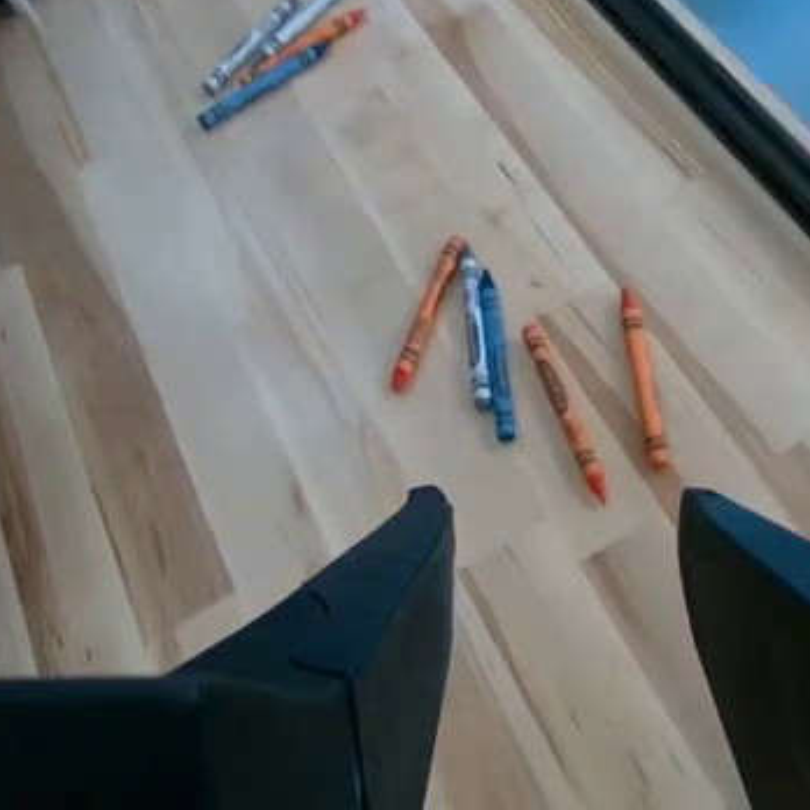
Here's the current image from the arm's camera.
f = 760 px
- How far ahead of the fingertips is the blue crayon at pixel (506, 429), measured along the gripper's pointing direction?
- about 21.8 centimetres
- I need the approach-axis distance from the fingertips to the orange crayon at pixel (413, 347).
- about 25.1 centimetres
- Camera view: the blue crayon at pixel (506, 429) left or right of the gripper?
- left
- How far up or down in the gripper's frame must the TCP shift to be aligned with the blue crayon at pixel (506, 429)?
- 8.1 centimetres down
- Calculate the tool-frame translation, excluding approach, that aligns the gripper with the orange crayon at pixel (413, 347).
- 5.7 centimetres left and 5.3 centimetres down
